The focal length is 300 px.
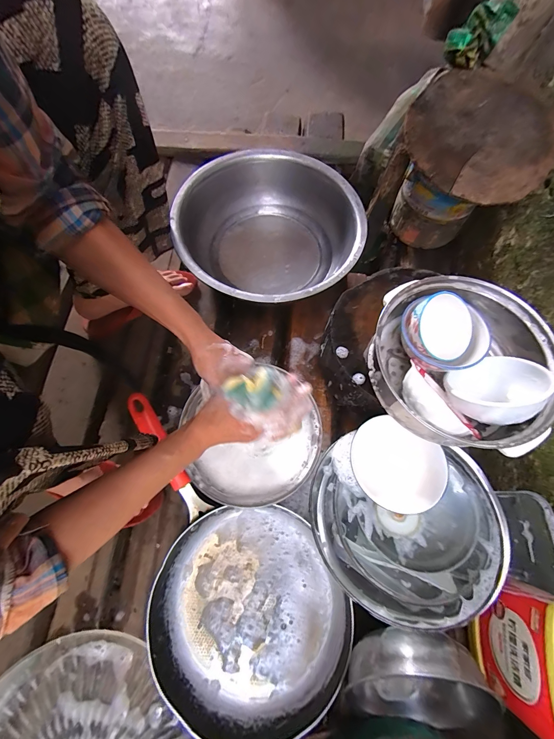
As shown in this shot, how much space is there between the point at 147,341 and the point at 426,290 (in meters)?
0.52

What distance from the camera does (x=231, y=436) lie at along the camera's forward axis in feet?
1.17

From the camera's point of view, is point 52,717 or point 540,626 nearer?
point 540,626

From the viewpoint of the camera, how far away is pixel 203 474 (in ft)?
1.59

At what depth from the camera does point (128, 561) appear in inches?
18.79

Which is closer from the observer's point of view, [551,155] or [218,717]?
[218,717]

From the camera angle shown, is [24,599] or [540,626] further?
[540,626]

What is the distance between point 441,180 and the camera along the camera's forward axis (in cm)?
49.2

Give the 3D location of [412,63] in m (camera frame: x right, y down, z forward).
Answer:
(0.528, -1.195, 1.174)

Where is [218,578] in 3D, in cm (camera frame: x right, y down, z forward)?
(-9.1, 32.8, 47.0)

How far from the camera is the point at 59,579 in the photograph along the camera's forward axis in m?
0.26

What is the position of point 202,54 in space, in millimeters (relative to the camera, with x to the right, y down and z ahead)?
(-303, -1284, 1224)

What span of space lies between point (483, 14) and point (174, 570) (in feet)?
3.61

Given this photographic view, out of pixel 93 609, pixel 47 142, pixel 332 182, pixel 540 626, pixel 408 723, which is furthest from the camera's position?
pixel 332 182

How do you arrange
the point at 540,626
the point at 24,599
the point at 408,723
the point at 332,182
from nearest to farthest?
the point at 24,599, the point at 540,626, the point at 408,723, the point at 332,182

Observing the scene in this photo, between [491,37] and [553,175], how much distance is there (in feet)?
0.94

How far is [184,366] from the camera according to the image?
591mm

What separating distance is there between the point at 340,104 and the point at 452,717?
162.7 cm

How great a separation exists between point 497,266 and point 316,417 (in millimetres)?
456

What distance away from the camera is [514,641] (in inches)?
14.50

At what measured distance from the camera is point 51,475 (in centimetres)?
27.2

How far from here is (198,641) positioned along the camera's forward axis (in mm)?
445

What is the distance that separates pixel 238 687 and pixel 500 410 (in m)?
0.51
